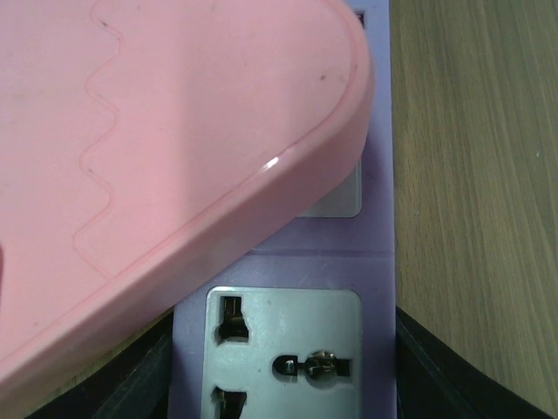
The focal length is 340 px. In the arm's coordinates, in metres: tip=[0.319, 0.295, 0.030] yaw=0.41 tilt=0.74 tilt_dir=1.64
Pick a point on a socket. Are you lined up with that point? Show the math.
Socket: pixel (295, 367)
Where the gripper would land if it went straight down: (282, 328)
Gap right in the image ≈ -0.004 m
Gap up in the image ≈ -0.006 m
Image right, in the arm's axes = (cos(yaw), sin(yaw)) = (cos(0.41), sin(0.41)) = (0.917, 0.399)
Image up, in the arm's axes = (-sin(yaw), cos(yaw)) = (-0.399, 0.917)
Move = gap right × image right + gap up × image up = -0.004 × (0.917, 0.399) + (-0.006) × (-0.399, 0.917) = (-0.001, -0.007) m
Target = tip + move = (0.319, 0.295) + (-0.001, -0.007) = (0.318, 0.288) m
Distance to move = √((-0.001)² + (-0.007)²) = 0.007 m
Lined up (within 0.02 m)? 0.007 < 0.02, so yes
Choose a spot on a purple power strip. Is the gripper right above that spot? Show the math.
Purple power strip: pixel (316, 253)
Where the gripper would land if it went straight down: (282, 328)
Gap right in the image ≈ 0.000 m
Gap up in the image ≈ 0.018 m
Image right, in the arm's axes = (cos(yaw), sin(yaw)) = (cos(0.41), sin(0.41)) = (0.917, 0.399)
Image up, in the arm's axes = (-sin(yaw), cos(yaw)) = (-0.399, 0.917)
Move = gap right × image right + gap up × image up = 0.000 × (0.917, 0.399) + 0.018 × (-0.399, 0.917) = (-0.007, 0.017) m
Target = tip + move = (0.319, 0.295) + (-0.007, 0.017) = (0.312, 0.312) m
Distance to move = √((-0.007)² + 0.017²) = 0.018 m
Lined up (within 0.02 m)? 0.018 < 0.02, so yes
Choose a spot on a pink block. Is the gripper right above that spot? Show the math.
Pink block: pixel (173, 128)
Where the gripper would land if it went straight down: (282, 328)
Gap right in the image ≈ -0.031 m
Gap up in the image ≈ 0.034 m
Image right, in the arm's axes = (cos(yaw), sin(yaw)) = (cos(0.41), sin(0.41)) = (0.917, 0.399)
Image up, in the arm's axes = (-sin(yaw), cos(yaw)) = (-0.399, 0.917)
Move = gap right × image right + gap up × image up = -0.031 × (0.917, 0.399) + 0.034 × (-0.399, 0.917) = (-0.042, 0.019) m
Target = tip + move = (0.319, 0.295) + (-0.042, 0.019) = (0.277, 0.314) m
Distance to move = √((-0.042)² + 0.019²) = 0.046 m
Lined up (within 0.02 m)? 0.046 ≥ 0.02, so no
